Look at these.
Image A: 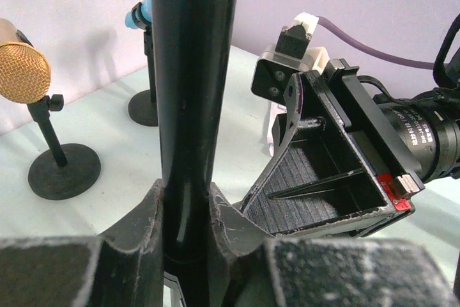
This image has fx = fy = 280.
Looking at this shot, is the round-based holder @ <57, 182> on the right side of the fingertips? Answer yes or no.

No

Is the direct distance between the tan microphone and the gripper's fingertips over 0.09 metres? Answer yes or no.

Yes

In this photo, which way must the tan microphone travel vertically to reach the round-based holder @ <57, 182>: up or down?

Down

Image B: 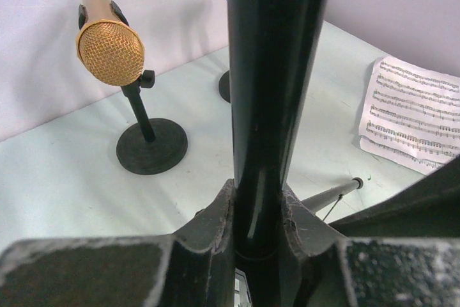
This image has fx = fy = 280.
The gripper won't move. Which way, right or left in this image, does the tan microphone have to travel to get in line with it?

Right

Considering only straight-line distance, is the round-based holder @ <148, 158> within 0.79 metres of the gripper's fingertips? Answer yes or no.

Yes

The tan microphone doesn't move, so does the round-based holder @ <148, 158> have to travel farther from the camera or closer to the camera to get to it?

Closer

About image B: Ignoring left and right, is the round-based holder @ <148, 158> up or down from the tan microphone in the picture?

Down

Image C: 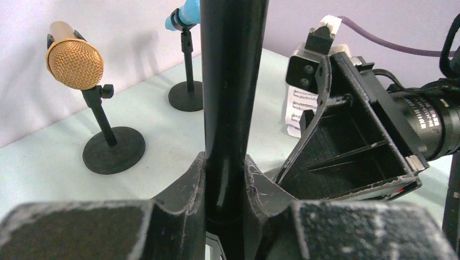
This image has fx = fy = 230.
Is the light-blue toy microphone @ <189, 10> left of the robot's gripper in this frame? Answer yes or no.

Yes

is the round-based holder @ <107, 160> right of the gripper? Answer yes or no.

No

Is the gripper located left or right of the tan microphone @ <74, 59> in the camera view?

Right

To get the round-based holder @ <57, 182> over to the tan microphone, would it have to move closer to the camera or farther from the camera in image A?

Closer

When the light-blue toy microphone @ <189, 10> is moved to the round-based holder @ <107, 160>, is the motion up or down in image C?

Down

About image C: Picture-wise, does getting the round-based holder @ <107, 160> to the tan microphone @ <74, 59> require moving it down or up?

Up

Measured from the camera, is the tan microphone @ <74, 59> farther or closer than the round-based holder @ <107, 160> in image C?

Closer

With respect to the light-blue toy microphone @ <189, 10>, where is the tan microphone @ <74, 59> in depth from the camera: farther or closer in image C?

Closer

